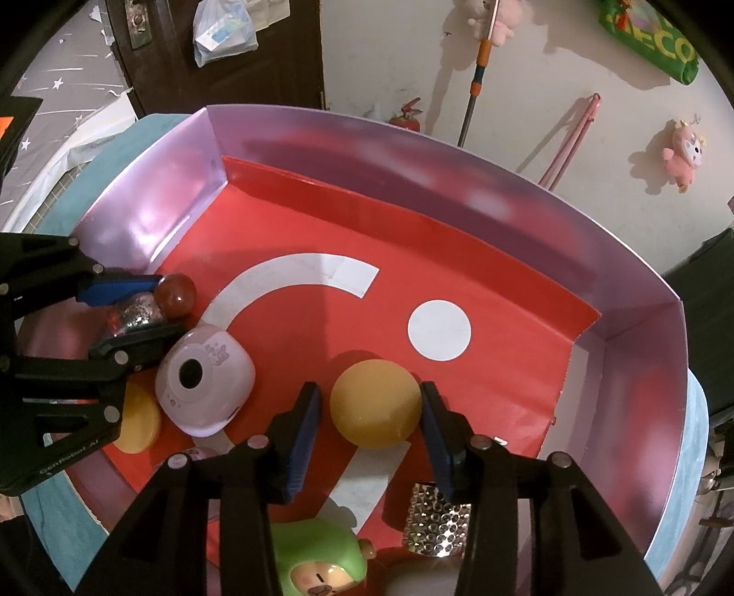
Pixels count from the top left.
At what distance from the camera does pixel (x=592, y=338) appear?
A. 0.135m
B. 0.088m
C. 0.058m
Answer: A. 0.135m
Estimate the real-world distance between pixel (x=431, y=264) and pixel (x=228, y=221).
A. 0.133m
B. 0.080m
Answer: A. 0.133m
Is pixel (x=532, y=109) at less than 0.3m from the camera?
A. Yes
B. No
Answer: B. No
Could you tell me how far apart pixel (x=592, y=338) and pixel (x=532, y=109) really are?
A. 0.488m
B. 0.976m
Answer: B. 0.976m
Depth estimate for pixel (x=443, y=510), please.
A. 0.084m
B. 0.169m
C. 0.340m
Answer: A. 0.084m
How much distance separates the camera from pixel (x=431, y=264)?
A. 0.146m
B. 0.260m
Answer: A. 0.146m
